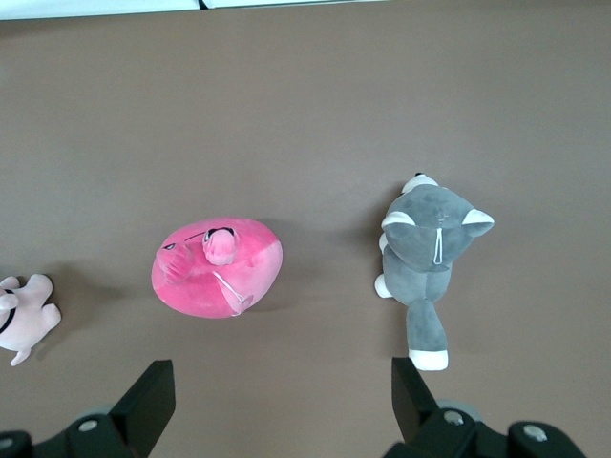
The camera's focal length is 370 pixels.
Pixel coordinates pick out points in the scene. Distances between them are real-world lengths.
* **range point (516,245) to point (197,92):** 59.0 cm
* **point (422,200) depth:** 46.8 cm
* **3D distance between point (258,63) and point (422,200):** 36.0 cm
